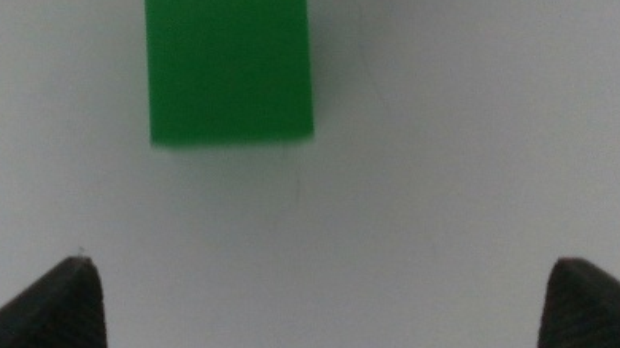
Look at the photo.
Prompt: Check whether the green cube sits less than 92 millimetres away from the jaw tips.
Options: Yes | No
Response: No

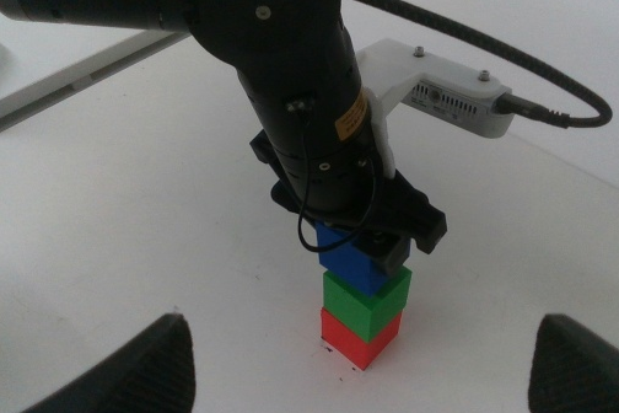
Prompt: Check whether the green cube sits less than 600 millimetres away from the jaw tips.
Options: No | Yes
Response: Yes

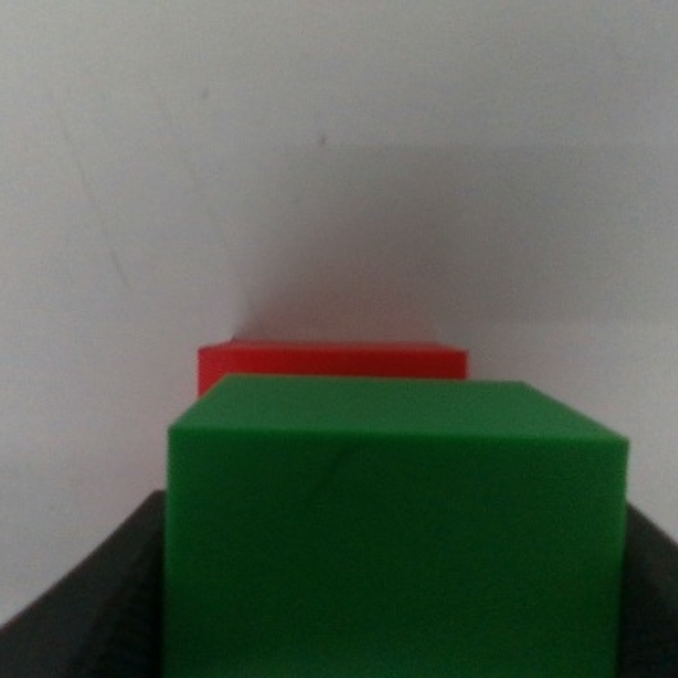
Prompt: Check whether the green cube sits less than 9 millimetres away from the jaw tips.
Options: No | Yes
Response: No

